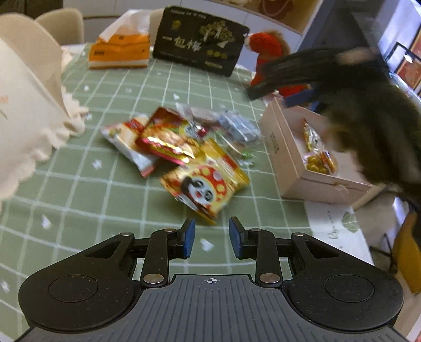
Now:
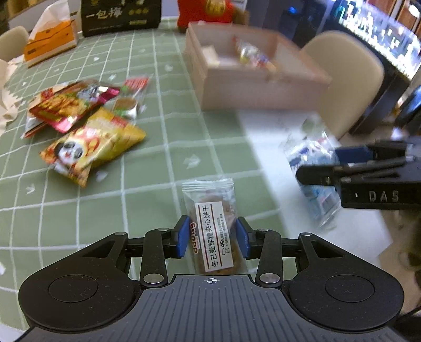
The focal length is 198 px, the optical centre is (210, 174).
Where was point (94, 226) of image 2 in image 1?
hidden
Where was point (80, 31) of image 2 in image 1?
[151, 50]
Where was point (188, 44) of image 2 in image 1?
[271, 121]
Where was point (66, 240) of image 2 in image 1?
hidden
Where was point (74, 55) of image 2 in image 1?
[148, 79]
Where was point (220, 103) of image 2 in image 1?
[296, 195]
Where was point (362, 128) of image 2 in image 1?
hidden
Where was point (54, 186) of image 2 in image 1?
hidden
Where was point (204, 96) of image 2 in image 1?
[289, 189]
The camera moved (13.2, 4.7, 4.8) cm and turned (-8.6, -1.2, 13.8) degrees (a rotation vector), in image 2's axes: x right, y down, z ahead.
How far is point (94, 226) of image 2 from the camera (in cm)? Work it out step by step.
In image 1: hidden, so can't triangulate
Depth ≈ 15.6 cm
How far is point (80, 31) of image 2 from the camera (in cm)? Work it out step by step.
In image 1: (151, 50)
Lens distortion: too large to triangulate
Depth ≈ 37.5 cm
